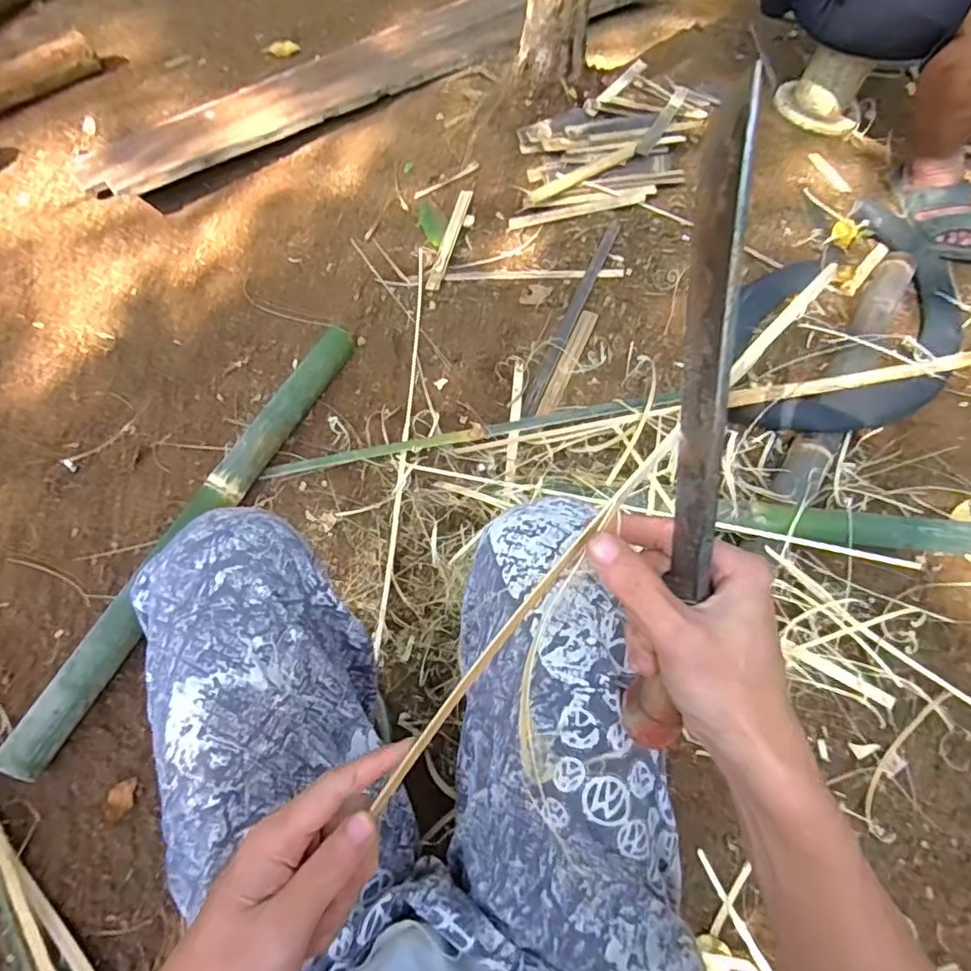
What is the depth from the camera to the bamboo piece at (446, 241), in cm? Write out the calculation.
Edges: (467, 190), (430, 292)
Physical size across the line of sight ~ 20.5 cm
Size in the image = sqrt((467 - 430)**2 + (292 - 190)**2) = 109 px
Focal length ~ 590 px
Distance from the camera = focal length * physical size / size in the image = 590 * 20.5 / 109 = 111.0 cm
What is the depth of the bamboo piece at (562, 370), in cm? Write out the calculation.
Edges: (592, 311), (542, 416)
Physical size across the line of sight ~ 19.7 cm
Size in the image = sqrt((592 - 542)**2 + (416 - 311)**2) = 116 px
Distance from the camera = focal length * physical size / size in the image = 590 * 19.7 / 116 = 100.2 cm
